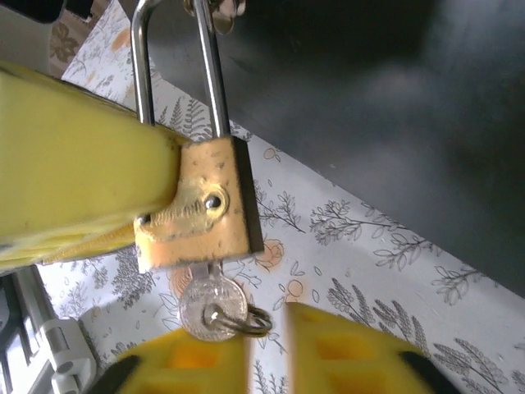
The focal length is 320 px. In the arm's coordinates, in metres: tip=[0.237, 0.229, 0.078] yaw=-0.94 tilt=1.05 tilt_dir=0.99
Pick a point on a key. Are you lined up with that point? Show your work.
Key: at (212, 306)
Where the gripper would land if lowered vertically: (268, 318)
Error right in the picture ~ 0.003 m
Error up in the picture ~ -0.001 m
Picture right, in the arm's axes = (cos(yaw), sin(yaw)) = (cos(-0.94), sin(-0.94)) = (0.590, -0.808)
Picture up, in the arm's axes = (-sin(yaw), cos(yaw)) = (0.808, 0.590)
Move = error right * picture right + error up * picture up = 0.003 * (0.590, -0.808) + (-0.001) * (0.808, 0.590) = (0.001, -0.003) m
Goal = tip + move = (0.237, 0.229) + (0.001, -0.003) = (0.238, 0.226) m
Distance to move = sqrt(0.001**2 + (-0.003)**2) = 0.003 m
Lined up (within 0.02 m)? 0.003 < 0.02, so yes
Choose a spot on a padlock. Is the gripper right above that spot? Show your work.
Padlock: at (209, 209)
Where the gripper would land if lowered vertically: (268, 318)
Error right in the picture ~ 0.011 m, ignoring height (the point only appears left of the landing spot because of the viewpoint)
Error up in the picture ~ 0.015 m
Picture right, in the arm's axes = (cos(yaw), sin(yaw)) = (cos(-0.94), sin(-0.94)) = (0.590, -0.808)
Picture up, in the arm's axes = (-sin(yaw), cos(yaw)) = (0.808, 0.590)
Move = error right * picture right + error up * picture up = 0.011 * (0.590, -0.808) + 0.015 * (0.808, 0.590) = (0.019, 0.000) m
Goal = tip + move = (0.237, 0.229) + (0.019, 0.000) = (0.256, 0.229) m
Distance to move = sqrt(0.019**2 + 0.000**2) = 0.019 m
Lined up (within 0.02 m)? 0.019 < 0.02, so yes
